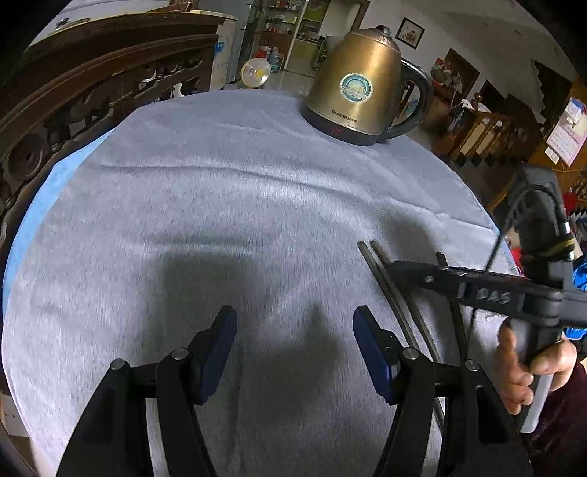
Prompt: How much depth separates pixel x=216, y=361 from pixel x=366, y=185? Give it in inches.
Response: 7.8 inches.

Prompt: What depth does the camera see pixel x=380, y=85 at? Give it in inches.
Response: 10.2 inches.

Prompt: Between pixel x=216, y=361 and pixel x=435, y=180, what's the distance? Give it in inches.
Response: 18.8 inches.

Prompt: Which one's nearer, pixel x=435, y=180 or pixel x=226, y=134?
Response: Pixel x=226, y=134.

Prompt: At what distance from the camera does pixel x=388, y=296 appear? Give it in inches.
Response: 7.2 inches.

